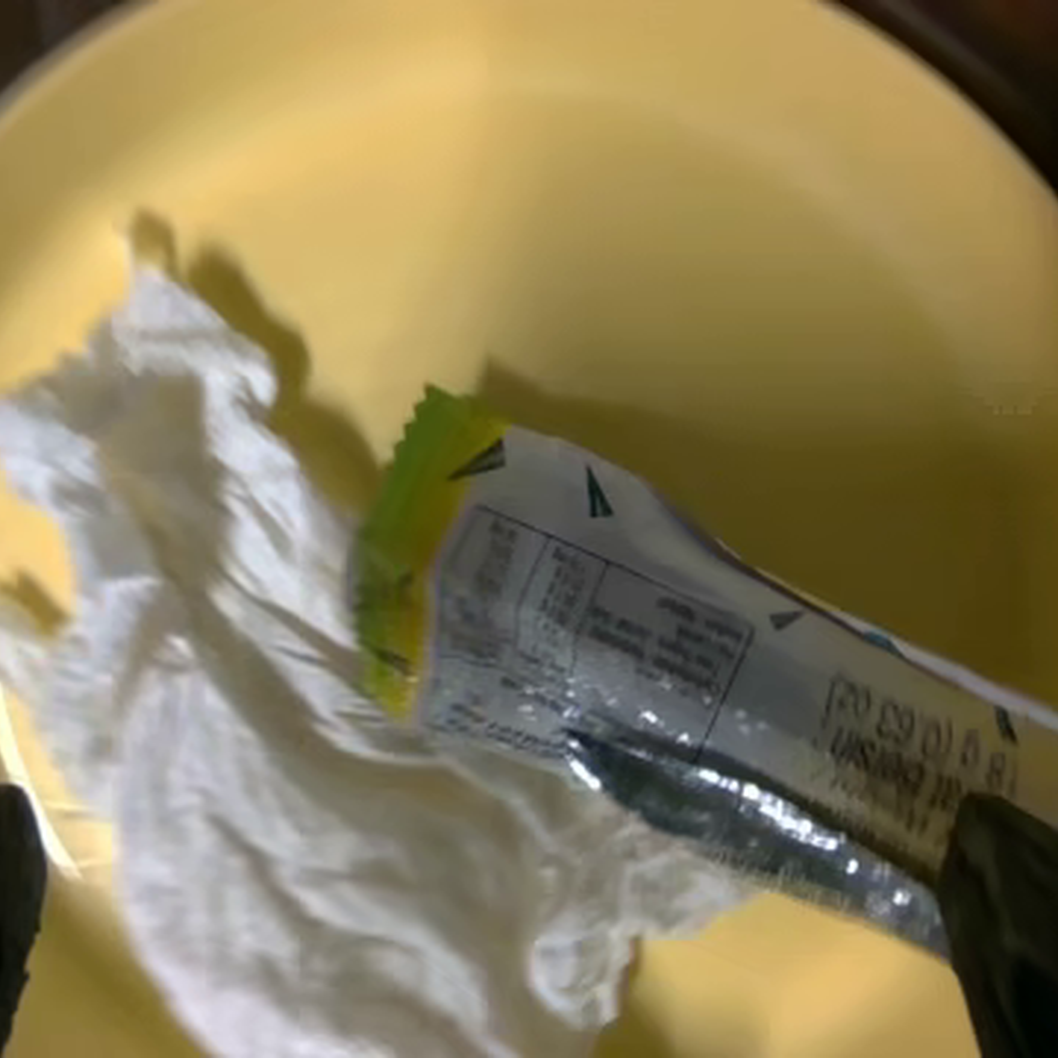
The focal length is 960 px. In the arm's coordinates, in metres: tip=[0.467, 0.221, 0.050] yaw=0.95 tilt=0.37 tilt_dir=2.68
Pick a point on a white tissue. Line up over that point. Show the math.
White tissue: at (392, 897)
Spot straight below the gripper: (496, 758)
Offset right in the image ~ -0.014 m
Offset up in the image ~ -0.018 m
Image right, in the arm's axes = (cos(yaw), sin(yaw)) = (cos(0.95), sin(0.95)) = (0.582, 0.813)
Image up, in the arm's axes = (-sin(yaw), cos(yaw)) = (-0.813, 0.582)
Move = offset right * image right + offset up * image up = -0.014 * (0.582, 0.813) + (-0.018) * (-0.813, 0.582) = (0.006, -0.022) m
Target = tip + move = (0.467, 0.221) + (0.006, -0.022) = (0.473, 0.199) m
Length of the move = sqrt(0.006**2 + (-0.022)**2) = 0.023 m
Lined up already (within 0.02 m)? 0.023 >= 0.02, so no
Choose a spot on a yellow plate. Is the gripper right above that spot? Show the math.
Yellow plate: at (648, 216)
Spot straight below the gripper: (496, 758)
Offset right in the image ~ 0.020 m
Offset up in the image ~ 0.076 m
Image right, in the arm's axes = (cos(yaw), sin(yaw)) = (cos(0.95), sin(0.95)) = (0.582, 0.813)
Image up, in the arm's axes = (-sin(yaw), cos(yaw)) = (-0.813, 0.582)
Move = offset right * image right + offset up * image up = 0.020 * (0.582, 0.813) + 0.076 * (-0.813, 0.582) = (-0.050, 0.060) m
Target = tip + move = (0.467, 0.221) + (-0.050, 0.060) = (0.417, 0.281) m
Length of the move = sqrt((-0.050)**2 + 0.060**2) = 0.078 m
Lined up (within 0.02 m)? 0.078 >= 0.02, so no
